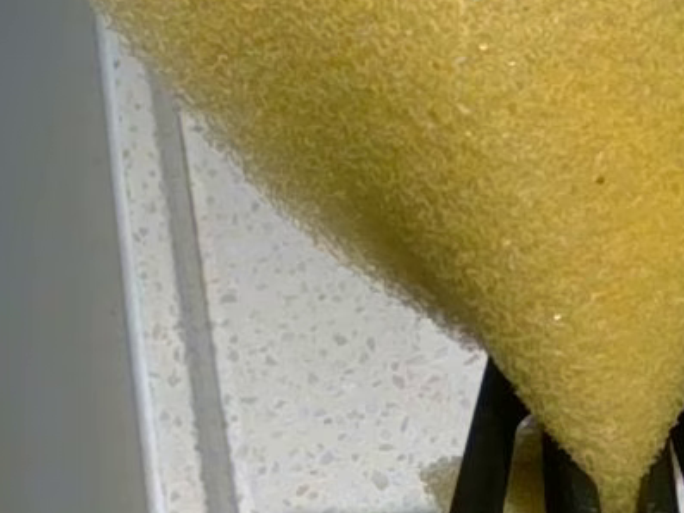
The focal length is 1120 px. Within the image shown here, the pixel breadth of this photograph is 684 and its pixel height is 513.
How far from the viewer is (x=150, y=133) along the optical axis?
37.0 cm

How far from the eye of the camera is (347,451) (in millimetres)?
355

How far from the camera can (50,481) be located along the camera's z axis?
235 millimetres

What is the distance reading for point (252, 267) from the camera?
39.3cm

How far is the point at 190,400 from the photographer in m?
0.319

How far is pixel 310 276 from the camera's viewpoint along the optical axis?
15.32 inches

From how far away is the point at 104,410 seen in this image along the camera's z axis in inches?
11.11

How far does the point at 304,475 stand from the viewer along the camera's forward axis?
1.153 ft

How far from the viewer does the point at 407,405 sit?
0.359 metres
